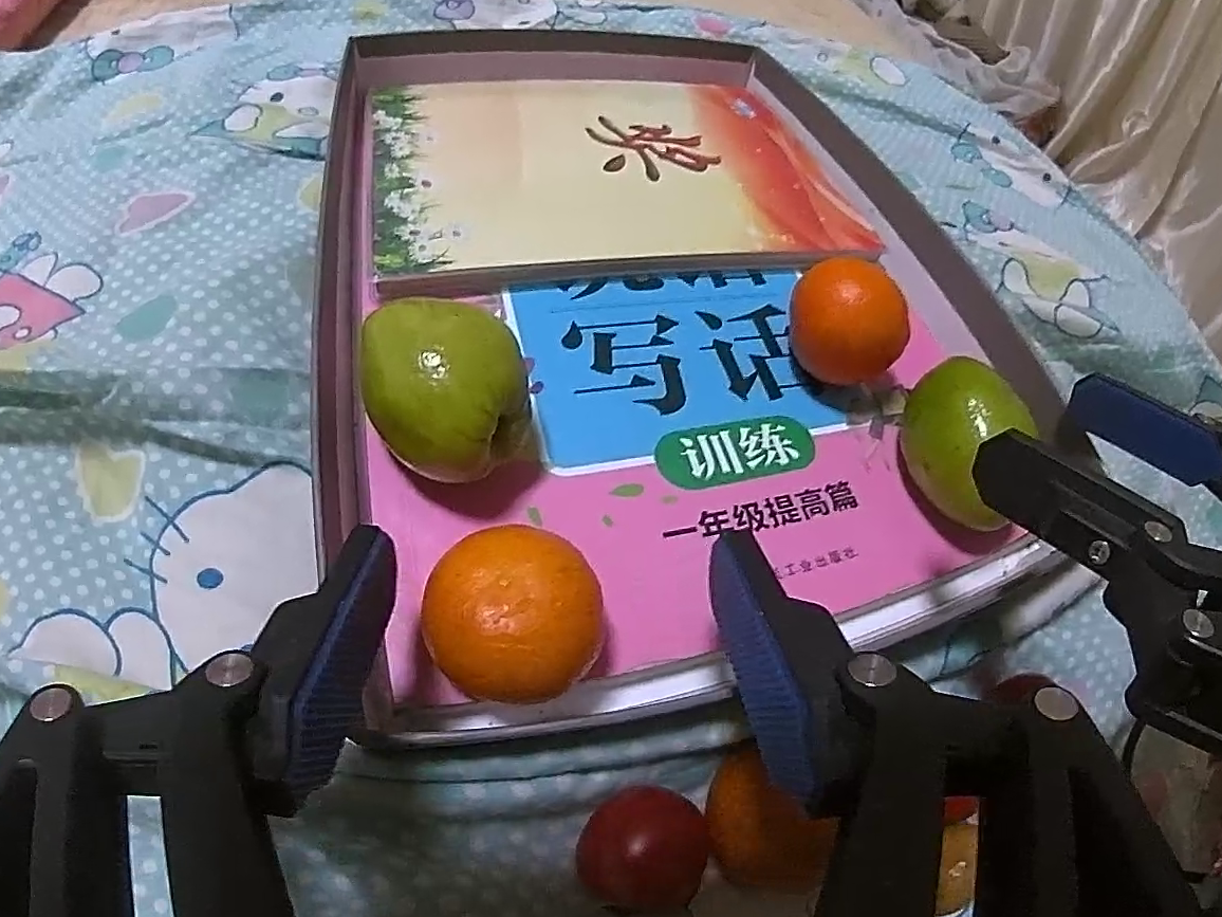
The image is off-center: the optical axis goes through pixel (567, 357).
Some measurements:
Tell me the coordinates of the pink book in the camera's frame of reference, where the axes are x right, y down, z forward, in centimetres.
(2.0, 4.4, 16.0)

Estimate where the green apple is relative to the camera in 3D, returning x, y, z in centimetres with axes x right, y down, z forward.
(-2.5, 0.4, 14.5)

